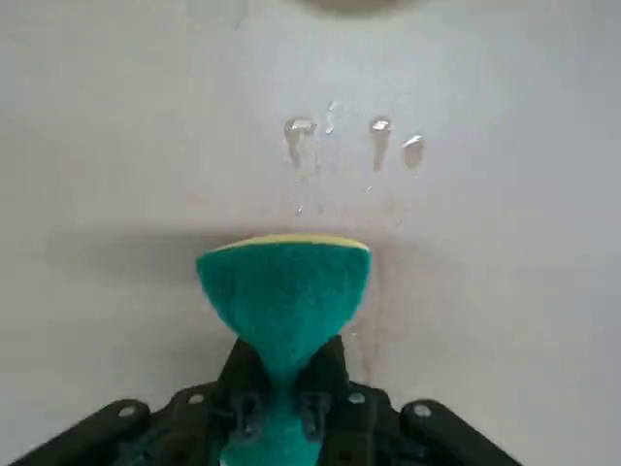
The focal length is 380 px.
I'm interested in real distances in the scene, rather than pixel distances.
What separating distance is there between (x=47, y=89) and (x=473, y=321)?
0.28m

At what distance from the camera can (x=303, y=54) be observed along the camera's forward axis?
20.0cm

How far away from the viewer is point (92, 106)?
203 millimetres

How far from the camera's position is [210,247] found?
0.715 ft

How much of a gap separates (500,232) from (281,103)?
5.72 inches

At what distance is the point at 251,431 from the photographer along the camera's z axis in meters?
0.11

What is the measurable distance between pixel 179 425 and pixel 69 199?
0.17 metres

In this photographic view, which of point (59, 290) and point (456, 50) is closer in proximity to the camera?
point (456, 50)

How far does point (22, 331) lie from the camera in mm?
226

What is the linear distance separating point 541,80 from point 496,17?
0.137 feet

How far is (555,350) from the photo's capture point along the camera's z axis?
0.23 metres

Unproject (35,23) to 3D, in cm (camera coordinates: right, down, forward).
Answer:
(-14.5, -11.2, 19.5)

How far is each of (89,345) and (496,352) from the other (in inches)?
9.88

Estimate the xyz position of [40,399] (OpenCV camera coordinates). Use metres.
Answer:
(-0.172, 0.102, 0.234)

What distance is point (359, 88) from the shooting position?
0.20 metres

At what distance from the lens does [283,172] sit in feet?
0.69

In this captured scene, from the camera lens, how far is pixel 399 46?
20.0 cm

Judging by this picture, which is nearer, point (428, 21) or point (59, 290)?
point (428, 21)

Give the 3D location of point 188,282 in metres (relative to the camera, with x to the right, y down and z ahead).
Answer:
(-0.074, 0.027, 0.222)

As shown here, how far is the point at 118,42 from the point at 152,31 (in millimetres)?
19
